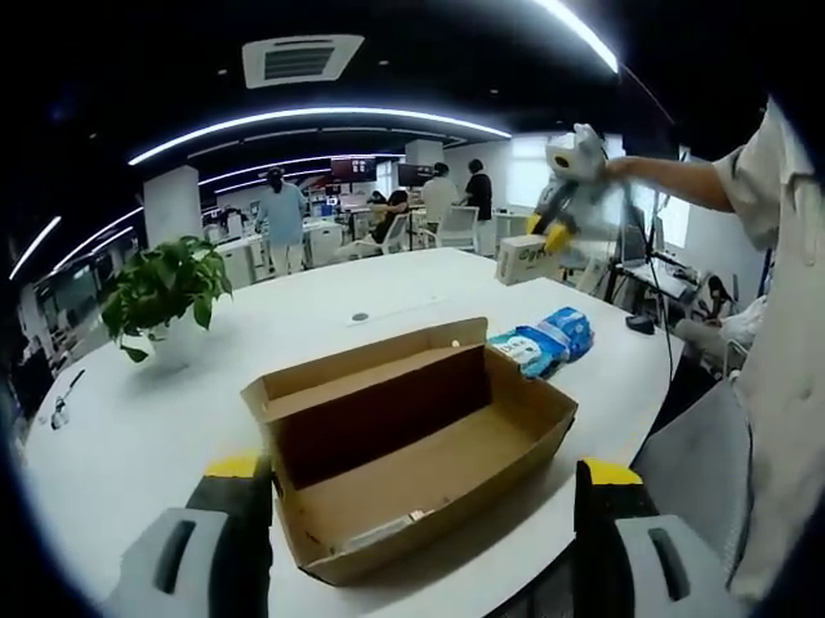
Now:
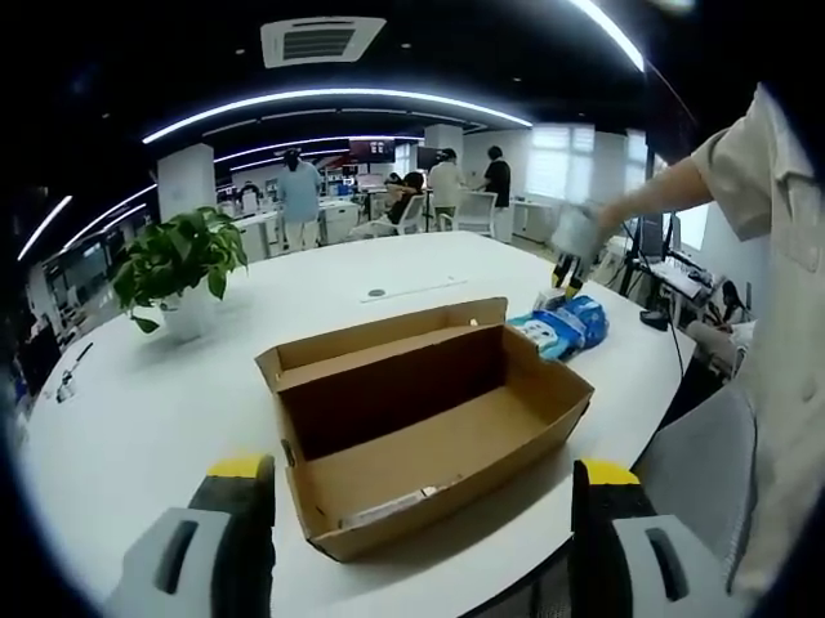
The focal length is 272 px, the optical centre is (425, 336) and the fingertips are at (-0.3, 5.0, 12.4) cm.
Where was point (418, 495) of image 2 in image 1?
[406, 520]
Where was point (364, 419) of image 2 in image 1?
[351, 446]
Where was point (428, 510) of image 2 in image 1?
[417, 533]
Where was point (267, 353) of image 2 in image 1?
[253, 384]
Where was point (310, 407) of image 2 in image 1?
[297, 437]
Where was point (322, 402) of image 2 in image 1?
[310, 431]
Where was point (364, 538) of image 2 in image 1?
[356, 563]
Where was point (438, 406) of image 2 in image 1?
[426, 428]
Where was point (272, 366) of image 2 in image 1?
[258, 397]
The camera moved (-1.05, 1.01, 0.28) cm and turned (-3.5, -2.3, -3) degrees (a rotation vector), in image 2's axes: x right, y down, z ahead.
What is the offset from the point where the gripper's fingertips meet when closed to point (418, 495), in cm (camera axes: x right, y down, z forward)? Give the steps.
Same point in image 1: (406, 520)
Lens distortion: too large to triangulate
Estimated depth ~ 21.1 cm
Right of the camera ~ -0.6 cm
Down from the camera ~ 14.2 cm
From the fingertips = (right, down, depth) - fingertips = (-0.6, 14.2, 21.1) - (-0.3, 5.0, 12.4) = (-0.3, 9.2, 8.7) cm
Between the fingers? no
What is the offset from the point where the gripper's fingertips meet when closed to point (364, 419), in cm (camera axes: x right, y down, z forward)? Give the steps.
Same point in image 1: (351, 446)
Lens distortion: small
With the camera's turn undone = (351, 446) rotated by (3.5, 2.3, 3) degrees = (359, 423)
Parallax in x = 359 - 364 = -5 px, too small to triangulate
Estimated depth ~ 29.8 cm
Right of the camera ~ -7.0 cm
Down from the camera ~ 9.6 cm
From the fingertips = (right, down, depth) - fingertips = (-7.0, 9.6, 29.8) - (-0.3, 5.0, 12.4) = (-6.7, 4.6, 17.4) cm
Between the fingers? no
